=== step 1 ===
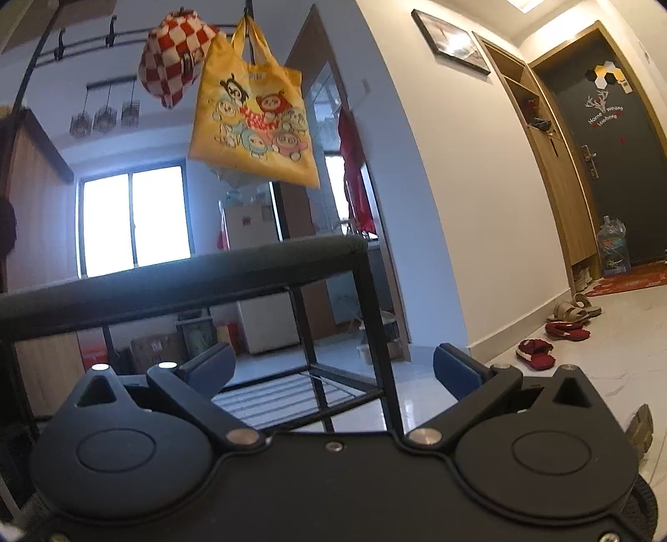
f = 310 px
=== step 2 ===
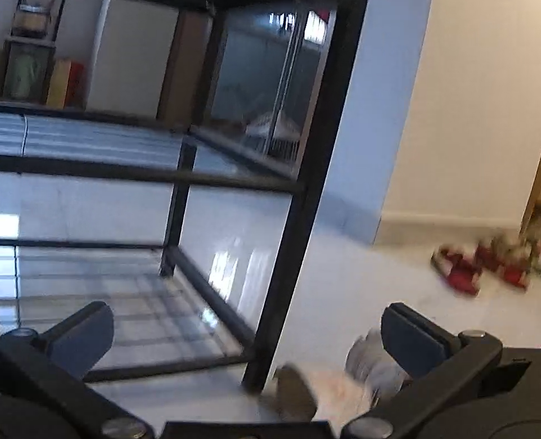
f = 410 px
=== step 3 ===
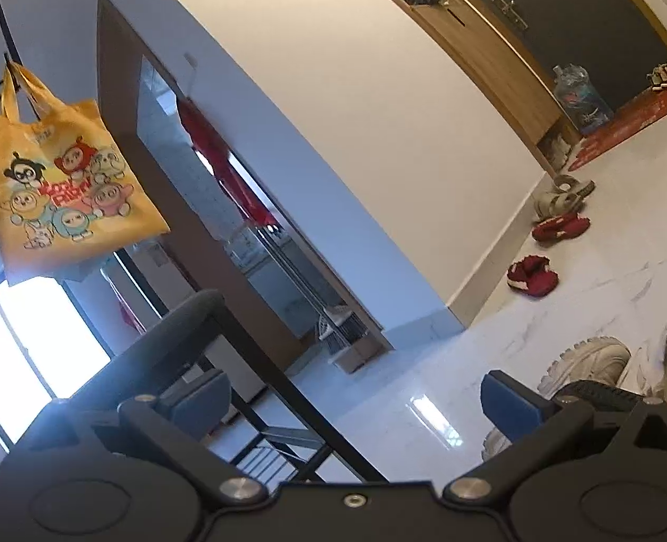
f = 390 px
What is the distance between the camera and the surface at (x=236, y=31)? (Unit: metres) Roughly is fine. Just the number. 1.1
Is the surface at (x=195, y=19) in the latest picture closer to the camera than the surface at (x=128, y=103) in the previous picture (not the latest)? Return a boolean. true
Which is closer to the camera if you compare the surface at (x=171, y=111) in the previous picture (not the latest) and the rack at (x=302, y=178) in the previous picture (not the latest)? rack at (x=302, y=178) in the previous picture (not the latest)
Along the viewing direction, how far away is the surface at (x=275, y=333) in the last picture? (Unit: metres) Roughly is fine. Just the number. 2.7
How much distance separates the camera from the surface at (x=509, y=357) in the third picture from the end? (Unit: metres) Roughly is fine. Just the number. 1.0
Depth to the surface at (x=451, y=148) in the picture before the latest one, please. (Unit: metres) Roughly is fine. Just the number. 1.2
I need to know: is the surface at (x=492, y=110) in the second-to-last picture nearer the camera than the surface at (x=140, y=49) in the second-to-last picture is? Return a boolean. true
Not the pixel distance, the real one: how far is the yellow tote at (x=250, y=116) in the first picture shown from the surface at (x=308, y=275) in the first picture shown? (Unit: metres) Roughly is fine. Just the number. 0.5
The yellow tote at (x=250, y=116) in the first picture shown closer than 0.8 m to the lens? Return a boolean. true
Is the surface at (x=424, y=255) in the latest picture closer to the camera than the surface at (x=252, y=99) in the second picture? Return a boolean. true
